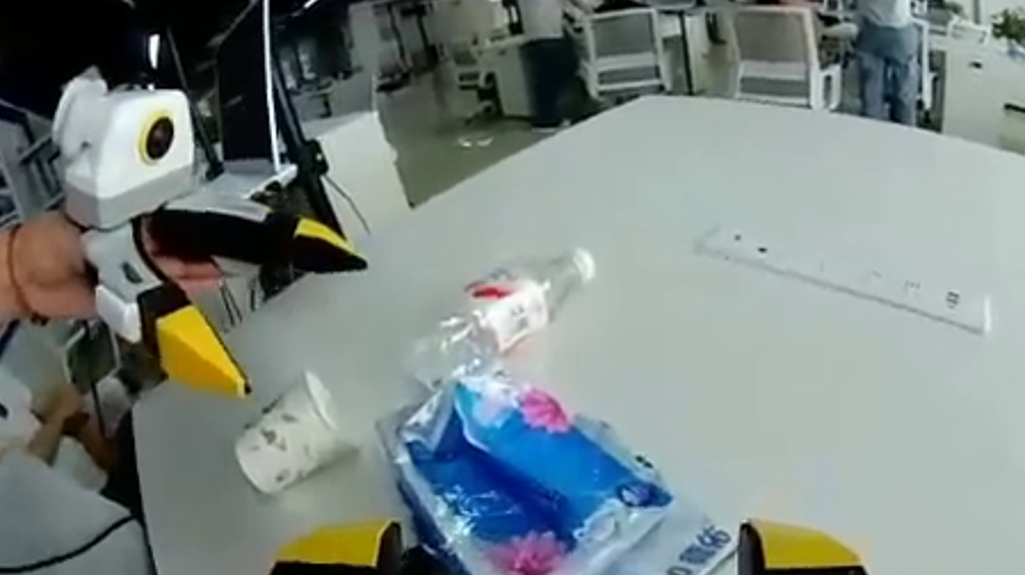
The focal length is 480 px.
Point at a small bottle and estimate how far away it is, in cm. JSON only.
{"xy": [512, 304], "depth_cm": 36.8}
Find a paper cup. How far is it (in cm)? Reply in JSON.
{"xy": [293, 439], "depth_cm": 28.3}
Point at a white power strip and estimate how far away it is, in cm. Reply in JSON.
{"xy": [902, 290], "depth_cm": 34.8}
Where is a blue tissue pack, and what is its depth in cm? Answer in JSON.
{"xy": [526, 496], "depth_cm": 21.8}
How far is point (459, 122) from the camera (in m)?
4.51
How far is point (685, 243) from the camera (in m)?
0.47
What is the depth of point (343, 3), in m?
4.25
